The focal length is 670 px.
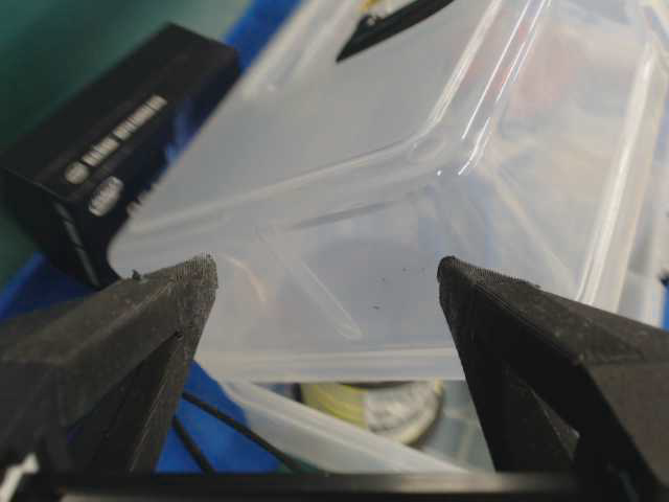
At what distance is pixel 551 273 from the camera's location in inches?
16.51

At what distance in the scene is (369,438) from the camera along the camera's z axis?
0.916 feet

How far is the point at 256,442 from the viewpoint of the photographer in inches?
13.04

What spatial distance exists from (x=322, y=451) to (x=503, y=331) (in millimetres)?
208

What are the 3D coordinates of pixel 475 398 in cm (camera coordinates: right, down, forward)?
(3.2, 3.2, 14.1)

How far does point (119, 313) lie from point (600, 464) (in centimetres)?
7.9

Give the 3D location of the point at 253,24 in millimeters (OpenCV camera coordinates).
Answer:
(-61, -198, 591)

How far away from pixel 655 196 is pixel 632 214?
17 millimetres

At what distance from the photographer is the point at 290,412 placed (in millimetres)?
287

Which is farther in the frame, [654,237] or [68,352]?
[654,237]

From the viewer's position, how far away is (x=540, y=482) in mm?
88

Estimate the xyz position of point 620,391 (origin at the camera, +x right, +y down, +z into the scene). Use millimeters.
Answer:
(40, 19, 88)

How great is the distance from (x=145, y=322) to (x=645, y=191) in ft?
1.116

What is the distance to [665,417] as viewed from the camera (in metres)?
0.088

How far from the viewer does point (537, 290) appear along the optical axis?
0.130 m

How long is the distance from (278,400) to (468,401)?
13.0 cm

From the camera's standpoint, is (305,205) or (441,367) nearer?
(441,367)

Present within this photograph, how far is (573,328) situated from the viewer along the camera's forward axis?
106mm

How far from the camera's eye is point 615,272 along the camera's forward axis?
35.4 cm

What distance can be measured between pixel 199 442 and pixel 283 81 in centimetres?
26.8

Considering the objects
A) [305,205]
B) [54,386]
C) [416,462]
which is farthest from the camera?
[305,205]

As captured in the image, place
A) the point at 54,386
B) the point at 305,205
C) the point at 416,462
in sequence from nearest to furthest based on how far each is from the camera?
the point at 54,386 < the point at 416,462 < the point at 305,205

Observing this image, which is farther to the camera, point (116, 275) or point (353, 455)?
point (116, 275)
